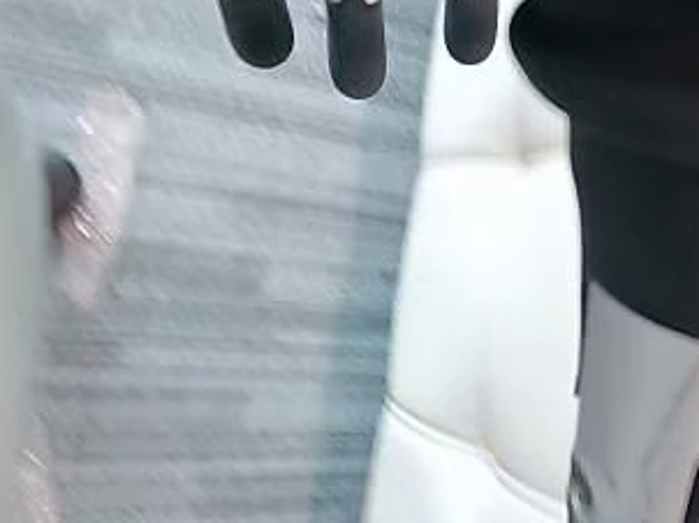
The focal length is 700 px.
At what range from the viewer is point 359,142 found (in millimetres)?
654

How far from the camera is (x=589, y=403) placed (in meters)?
0.082

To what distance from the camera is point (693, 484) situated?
75 mm

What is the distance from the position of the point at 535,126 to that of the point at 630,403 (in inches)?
17.71

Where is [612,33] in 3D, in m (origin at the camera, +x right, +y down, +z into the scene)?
(0.022, -0.019, 0.055)

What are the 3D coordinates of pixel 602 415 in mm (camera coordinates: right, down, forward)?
(29, 18, 78)

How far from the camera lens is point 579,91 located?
60mm

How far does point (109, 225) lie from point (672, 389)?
567mm

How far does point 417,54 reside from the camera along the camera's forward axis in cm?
67.0

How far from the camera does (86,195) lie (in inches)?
23.07

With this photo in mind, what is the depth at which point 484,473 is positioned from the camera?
480mm

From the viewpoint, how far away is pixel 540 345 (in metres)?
0.450

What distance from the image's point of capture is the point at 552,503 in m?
0.419

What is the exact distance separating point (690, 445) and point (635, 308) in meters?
0.017

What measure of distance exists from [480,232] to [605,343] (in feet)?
1.541

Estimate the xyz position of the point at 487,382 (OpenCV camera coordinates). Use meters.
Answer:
(0.097, 0.084, 0.491)
